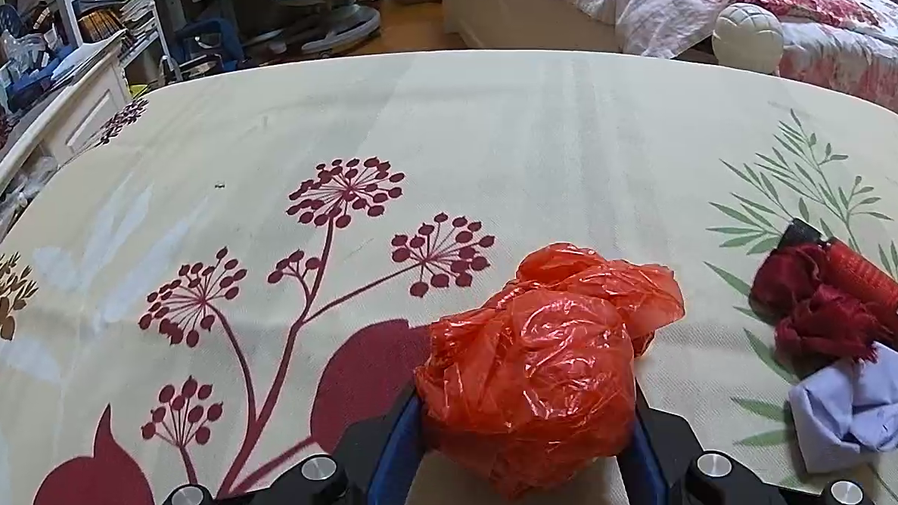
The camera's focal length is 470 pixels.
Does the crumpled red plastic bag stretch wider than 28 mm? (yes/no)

Yes.

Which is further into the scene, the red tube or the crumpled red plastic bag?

The red tube.

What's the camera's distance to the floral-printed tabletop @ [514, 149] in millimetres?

228 mm.

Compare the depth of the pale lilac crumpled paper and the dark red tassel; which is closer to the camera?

The pale lilac crumpled paper.

